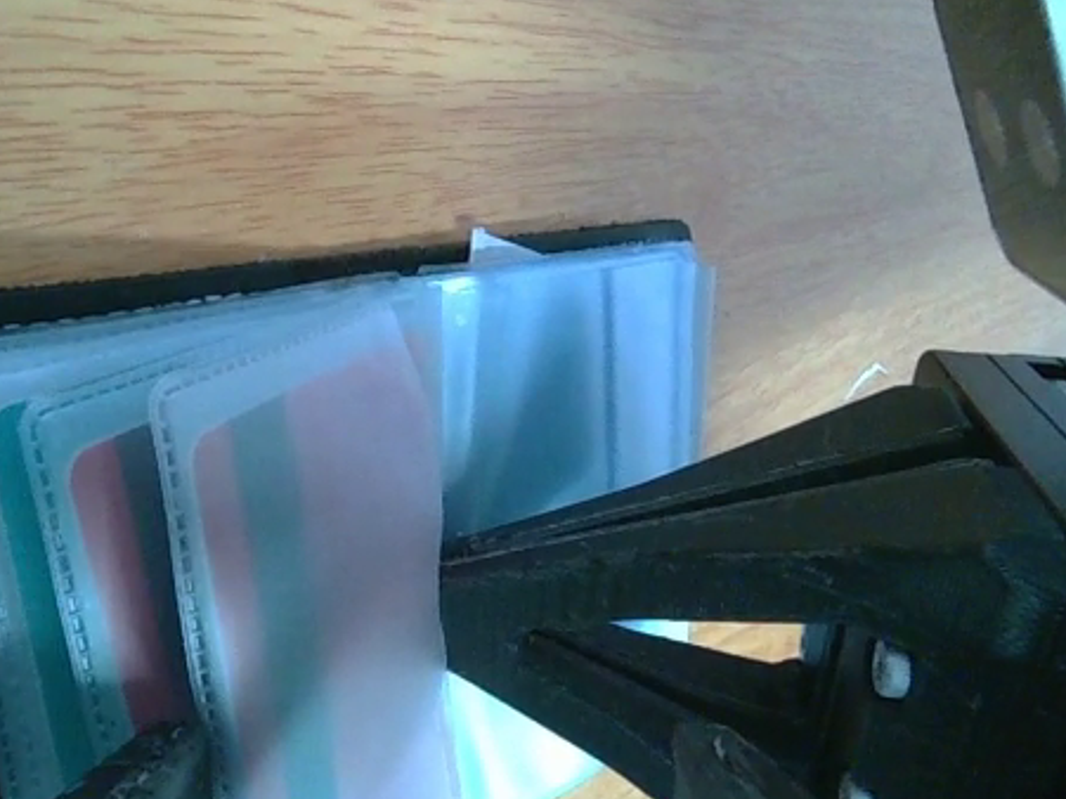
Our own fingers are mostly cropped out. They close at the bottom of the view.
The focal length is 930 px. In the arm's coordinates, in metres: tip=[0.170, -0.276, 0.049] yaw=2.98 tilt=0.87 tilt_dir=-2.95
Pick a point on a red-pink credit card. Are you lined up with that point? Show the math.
Red-pink credit card: pixel (339, 528)
Spot straight below the gripper: (302, 709)
Gap right in the image ≈ 0.008 m
Gap up in the image ≈ 0.020 m
Image right, in the arm's axes = (cos(yaw), sin(yaw)) = (cos(2.98), sin(2.98)) = (-0.987, 0.161)
Image up, in the arm's axes = (-sin(yaw), cos(yaw)) = (-0.161, -0.987)
Move = gap right × image right + gap up × image up = 0.008 × (-0.987, 0.161) + 0.020 × (-0.161, -0.987) = (-0.011, -0.018) m
Target = tip + move = (0.170, -0.276) + (-0.011, -0.018) = (0.159, -0.294) m
Distance to move = √((-0.011)² + (-0.018)²) = 0.021 m
Lined up (within 0.02 m)? 0.021 ≥ 0.02, so no
